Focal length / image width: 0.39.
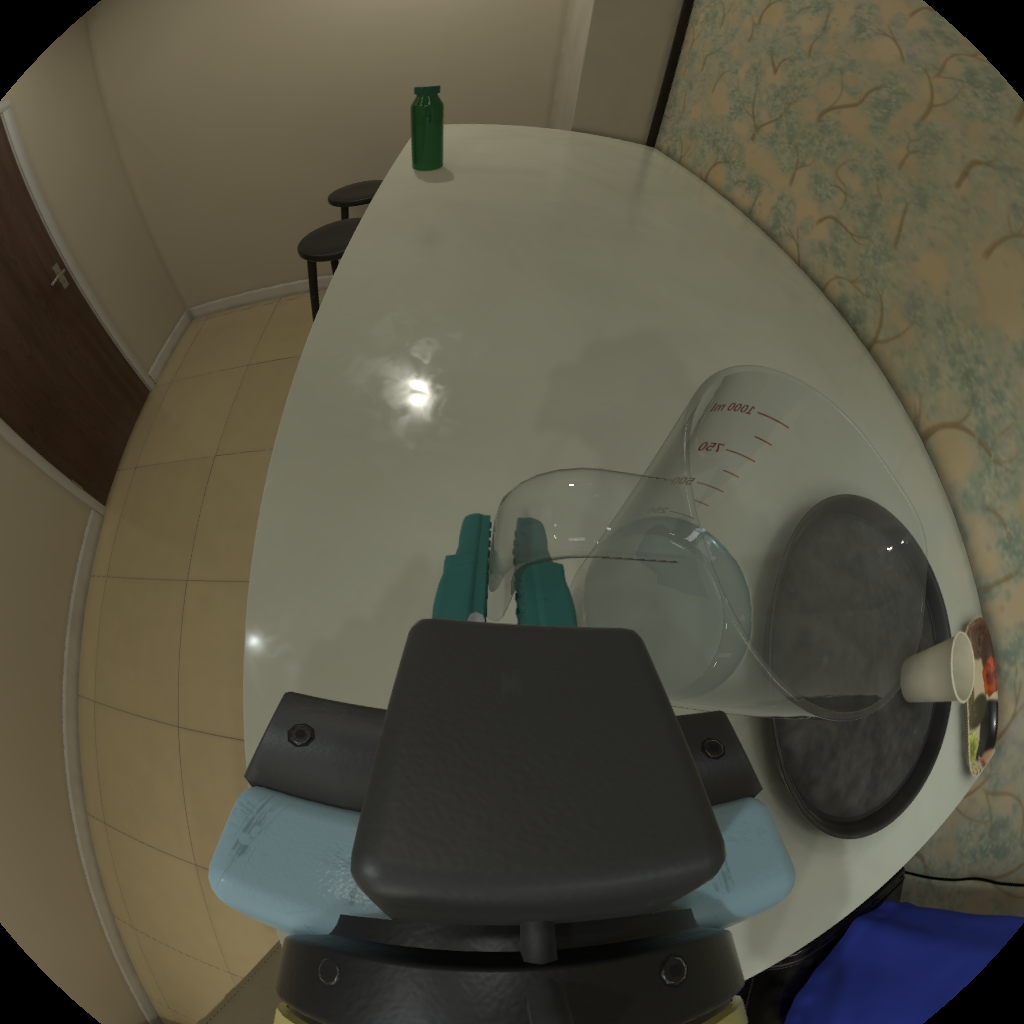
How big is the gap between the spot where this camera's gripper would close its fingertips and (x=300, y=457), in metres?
0.226

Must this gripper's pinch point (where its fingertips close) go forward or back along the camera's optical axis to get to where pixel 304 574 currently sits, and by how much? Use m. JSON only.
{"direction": "forward", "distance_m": 0.091}

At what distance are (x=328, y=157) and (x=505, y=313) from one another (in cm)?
204.1

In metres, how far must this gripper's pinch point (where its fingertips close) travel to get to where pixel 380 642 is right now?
0.138

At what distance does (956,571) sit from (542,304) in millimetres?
719

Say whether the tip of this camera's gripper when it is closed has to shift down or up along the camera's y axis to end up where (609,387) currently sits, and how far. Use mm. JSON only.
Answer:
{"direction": "up", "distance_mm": 129}

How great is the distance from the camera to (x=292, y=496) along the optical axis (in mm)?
285

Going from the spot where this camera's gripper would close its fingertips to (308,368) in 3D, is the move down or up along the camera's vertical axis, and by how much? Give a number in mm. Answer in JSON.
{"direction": "up", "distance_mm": 154}

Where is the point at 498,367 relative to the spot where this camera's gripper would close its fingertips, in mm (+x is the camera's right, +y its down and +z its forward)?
(-9, -147, 191)

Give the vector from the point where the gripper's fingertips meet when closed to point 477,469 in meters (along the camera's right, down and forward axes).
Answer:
(-0.023, -0.043, 0.140)

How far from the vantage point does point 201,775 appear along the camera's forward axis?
912 mm

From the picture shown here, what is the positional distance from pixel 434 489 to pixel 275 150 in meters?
2.318

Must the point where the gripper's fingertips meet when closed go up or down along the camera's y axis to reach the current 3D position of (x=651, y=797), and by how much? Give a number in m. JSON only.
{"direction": "down", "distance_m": 0.016}

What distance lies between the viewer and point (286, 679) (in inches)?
8.89

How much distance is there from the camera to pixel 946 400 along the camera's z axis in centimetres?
35.5

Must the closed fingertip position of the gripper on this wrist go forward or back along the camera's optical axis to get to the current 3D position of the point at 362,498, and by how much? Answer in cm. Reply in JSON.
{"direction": "forward", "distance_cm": 12.1}

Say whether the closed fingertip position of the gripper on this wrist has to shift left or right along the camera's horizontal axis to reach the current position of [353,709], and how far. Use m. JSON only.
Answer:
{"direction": "left", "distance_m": 0.022}

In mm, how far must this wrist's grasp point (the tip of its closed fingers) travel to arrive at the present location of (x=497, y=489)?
137

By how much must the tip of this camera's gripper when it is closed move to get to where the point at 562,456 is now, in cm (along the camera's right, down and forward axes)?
(4.6, -5.5, 15.2)

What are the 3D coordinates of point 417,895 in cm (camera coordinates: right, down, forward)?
(-0.7, 2.8, 1.8)
